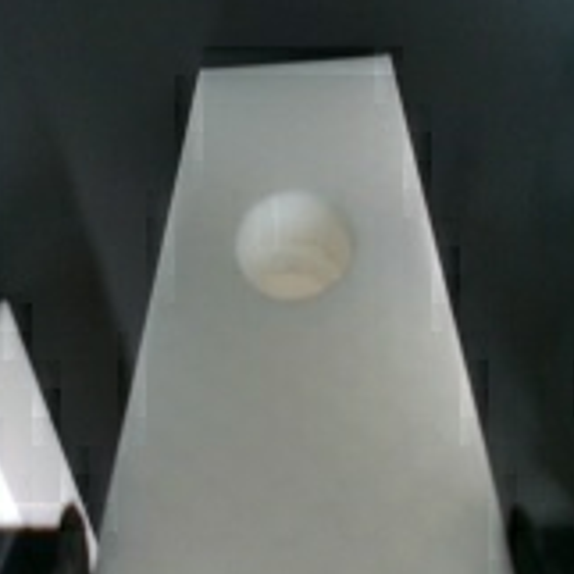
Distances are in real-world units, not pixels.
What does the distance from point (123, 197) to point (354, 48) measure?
0.078m

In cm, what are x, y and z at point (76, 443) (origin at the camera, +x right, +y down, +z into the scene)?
(-7.9, 3.3, 20.9)

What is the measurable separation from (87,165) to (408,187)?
0.108 meters

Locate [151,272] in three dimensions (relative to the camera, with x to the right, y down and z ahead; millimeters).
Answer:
(-46, -3, 190)

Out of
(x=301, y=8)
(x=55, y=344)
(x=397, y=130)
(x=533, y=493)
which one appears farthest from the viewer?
(x=533, y=493)

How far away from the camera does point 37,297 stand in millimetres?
189

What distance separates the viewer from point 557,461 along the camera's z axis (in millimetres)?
233

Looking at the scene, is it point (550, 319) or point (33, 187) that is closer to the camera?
point (33, 187)

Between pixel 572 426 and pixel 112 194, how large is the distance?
181 millimetres

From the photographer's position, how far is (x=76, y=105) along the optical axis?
170mm

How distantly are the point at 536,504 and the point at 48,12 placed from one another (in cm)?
21.2

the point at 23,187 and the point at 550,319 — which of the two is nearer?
the point at 23,187

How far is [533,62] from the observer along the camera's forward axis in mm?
179

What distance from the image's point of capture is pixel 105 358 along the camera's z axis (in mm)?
199

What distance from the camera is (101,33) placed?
0.539 feet

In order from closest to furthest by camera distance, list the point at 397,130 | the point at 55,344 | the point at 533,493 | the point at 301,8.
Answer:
the point at 397,130 → the point at 301,8 → the point at 55,344 → the point at 533,493

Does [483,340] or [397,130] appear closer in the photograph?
[397,130]

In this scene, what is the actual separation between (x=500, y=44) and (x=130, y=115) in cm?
11.5

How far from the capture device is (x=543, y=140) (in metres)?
0.188

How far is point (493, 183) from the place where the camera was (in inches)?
7.51

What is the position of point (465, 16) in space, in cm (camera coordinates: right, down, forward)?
(5.4, -4.6, 17.2)

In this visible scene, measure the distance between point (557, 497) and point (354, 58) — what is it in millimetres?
144

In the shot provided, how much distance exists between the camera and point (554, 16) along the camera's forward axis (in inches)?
6.90
